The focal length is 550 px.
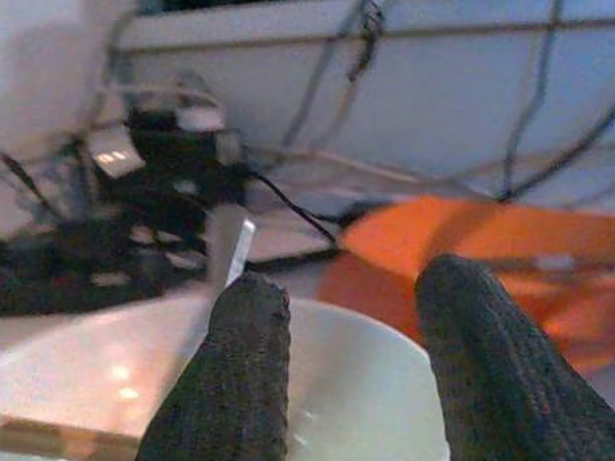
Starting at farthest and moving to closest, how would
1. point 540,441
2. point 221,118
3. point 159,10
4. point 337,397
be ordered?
point 159,10
point 221,118
point 337,397
point 540,441

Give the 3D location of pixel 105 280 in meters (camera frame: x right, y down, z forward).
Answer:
(-0.156, 0.039, 0.417)

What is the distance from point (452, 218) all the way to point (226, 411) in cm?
38.7

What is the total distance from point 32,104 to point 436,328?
0.68m

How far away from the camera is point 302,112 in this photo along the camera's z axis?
59.9cm

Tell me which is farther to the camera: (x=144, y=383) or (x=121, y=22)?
(x=121, y=22)

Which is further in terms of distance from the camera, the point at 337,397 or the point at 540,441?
the point at 337,397

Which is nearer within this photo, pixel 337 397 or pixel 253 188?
pixel 337 397

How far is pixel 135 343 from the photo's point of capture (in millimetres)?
224

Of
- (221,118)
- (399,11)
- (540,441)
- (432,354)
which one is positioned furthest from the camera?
(221,118)

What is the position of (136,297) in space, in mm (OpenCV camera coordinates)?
(-132, 52, 417)

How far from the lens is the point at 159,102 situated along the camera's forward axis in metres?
0.69

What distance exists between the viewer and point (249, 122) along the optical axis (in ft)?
2.11

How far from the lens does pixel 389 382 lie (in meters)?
0.20

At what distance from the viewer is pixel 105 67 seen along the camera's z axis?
2.344ft

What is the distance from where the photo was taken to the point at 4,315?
41.2 centimetres

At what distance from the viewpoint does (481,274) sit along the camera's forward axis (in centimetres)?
9.1

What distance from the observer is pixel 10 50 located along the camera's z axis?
62.1cm

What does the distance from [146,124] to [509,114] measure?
1.239ft

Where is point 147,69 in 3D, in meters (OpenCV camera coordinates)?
(-0.208, -0.209, 0.715)

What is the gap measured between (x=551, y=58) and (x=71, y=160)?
538mm

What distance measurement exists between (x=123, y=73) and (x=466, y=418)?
74.9cm

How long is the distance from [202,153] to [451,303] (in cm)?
52.3
